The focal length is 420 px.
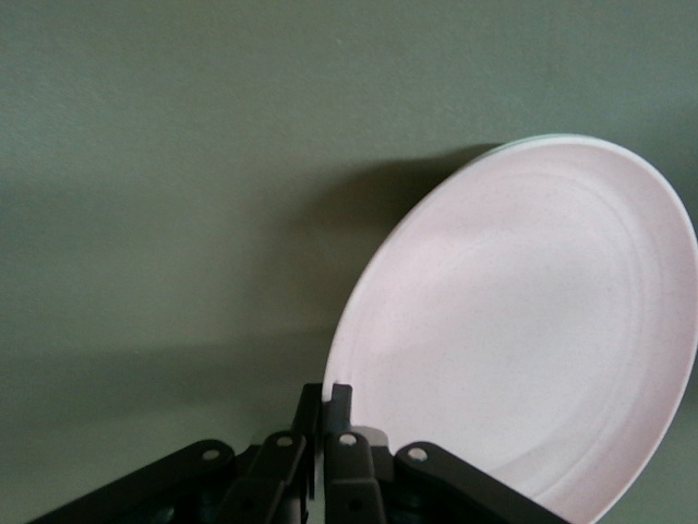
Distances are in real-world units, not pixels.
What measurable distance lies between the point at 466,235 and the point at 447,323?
4.2 cm

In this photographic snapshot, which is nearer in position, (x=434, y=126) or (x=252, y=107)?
(x=252, y=107)

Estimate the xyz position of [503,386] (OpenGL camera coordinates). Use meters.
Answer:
(0.076, -0.060, -0.212)

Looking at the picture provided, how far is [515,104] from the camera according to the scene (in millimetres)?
216

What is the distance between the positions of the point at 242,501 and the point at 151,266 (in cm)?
13.6

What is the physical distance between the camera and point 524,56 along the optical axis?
0.211 m

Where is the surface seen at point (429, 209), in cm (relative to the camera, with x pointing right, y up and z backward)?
(3.0, 2.3, -16.6)

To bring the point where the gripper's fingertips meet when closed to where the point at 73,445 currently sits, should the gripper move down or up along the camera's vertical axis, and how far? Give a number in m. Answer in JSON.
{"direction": "down", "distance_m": 0.025}

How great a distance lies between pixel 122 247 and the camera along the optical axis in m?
0.188

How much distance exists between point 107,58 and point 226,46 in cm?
4.7

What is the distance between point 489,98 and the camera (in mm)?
212

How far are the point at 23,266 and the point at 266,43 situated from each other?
0.142m

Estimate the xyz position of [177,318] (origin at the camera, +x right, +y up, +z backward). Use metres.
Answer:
(-0.084, -0.025, -0.201)

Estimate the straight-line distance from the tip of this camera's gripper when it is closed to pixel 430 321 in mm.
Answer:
64

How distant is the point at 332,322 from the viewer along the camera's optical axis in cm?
22.1

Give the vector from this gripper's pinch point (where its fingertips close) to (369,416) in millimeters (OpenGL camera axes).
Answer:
(18, -2, -18)

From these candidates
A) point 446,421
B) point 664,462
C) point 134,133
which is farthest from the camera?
point 664,462

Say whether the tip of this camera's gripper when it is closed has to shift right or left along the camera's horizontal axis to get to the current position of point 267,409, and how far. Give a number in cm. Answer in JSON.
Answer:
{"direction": "left", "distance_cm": 3.5}

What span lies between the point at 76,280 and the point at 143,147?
66 mm

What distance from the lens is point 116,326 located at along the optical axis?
0.640 feet

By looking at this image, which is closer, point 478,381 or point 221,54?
point 221,54

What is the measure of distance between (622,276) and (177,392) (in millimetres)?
226

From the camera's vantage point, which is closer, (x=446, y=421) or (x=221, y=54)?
(x=221, y=54)

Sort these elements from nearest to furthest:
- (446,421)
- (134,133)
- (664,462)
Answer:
(134,133)
(446,421)
(664,462)

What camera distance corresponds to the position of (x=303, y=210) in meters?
0.203

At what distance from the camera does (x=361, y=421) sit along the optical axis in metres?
0.179

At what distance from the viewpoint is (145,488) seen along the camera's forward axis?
9.7cm
